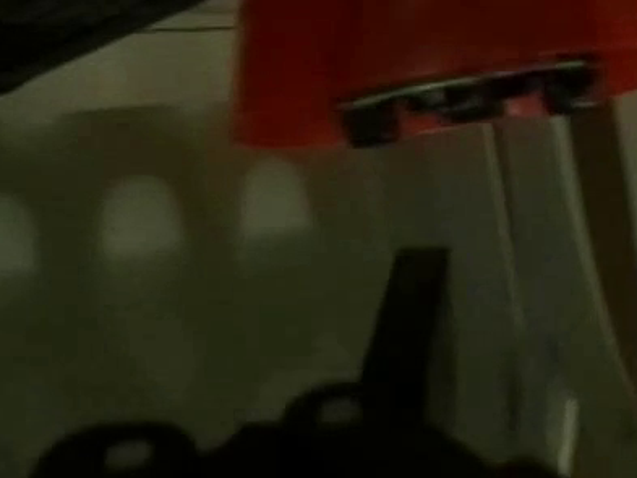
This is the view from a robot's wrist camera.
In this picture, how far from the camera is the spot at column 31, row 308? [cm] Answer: about 36.3 centimeters
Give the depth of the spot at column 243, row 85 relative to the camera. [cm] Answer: about 27.3 centimeters
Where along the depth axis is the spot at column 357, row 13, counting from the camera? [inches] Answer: about 9.4 inches
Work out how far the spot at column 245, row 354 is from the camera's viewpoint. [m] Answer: about 0.390 meters
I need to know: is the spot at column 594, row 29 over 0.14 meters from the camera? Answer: yes
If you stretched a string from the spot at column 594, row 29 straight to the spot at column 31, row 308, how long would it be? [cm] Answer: about 20.0 centimeters
